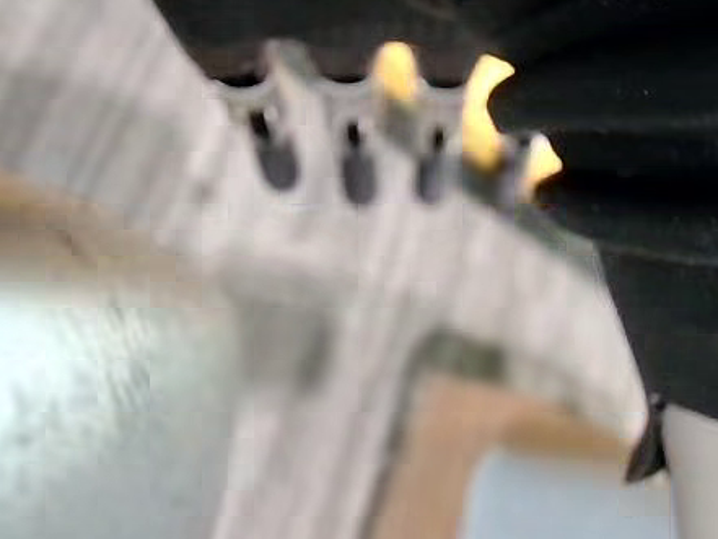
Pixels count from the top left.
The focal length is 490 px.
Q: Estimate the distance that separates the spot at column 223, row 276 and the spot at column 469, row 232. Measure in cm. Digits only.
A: 36.6
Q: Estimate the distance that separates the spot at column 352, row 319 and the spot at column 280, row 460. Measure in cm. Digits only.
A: 18.8
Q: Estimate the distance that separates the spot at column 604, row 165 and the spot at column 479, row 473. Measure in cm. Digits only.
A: 50.3
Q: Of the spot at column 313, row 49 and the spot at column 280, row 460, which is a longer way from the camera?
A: spot at column 280, row 460
